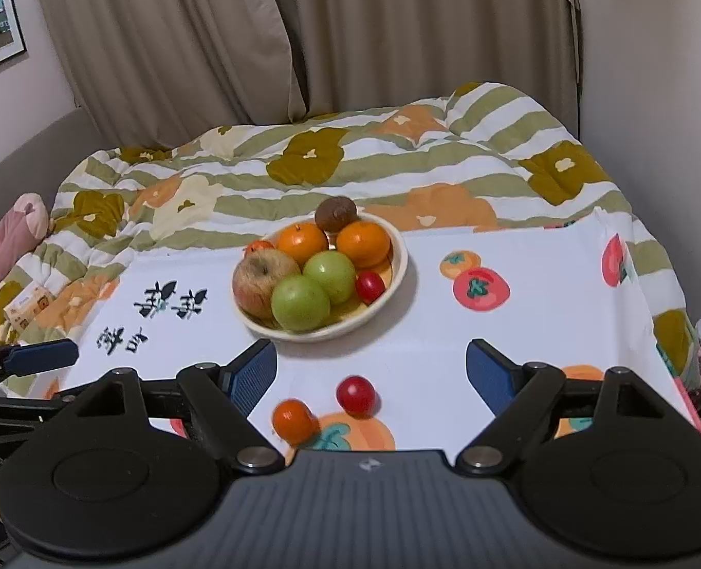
From where the camera stands, is the surface at [317, 446] or the surface at [117, 233] closer?

The surface at [317, 446] is closer to the camera.

From where the camera stands, is the surface at [182, 175] or the surface at [113, 119] closer?

The surface at [182, 175] is closer to the camera.

Please verify whether the lens is less than 20 inches from the surface at [319, 76].

no

Estimate the camera's range to the surface at [498, 12].

Close to 40.0 inches.

The surface at [407, 116] is how far from the camera?

Roughly 44.4 inches from the viewpoint.

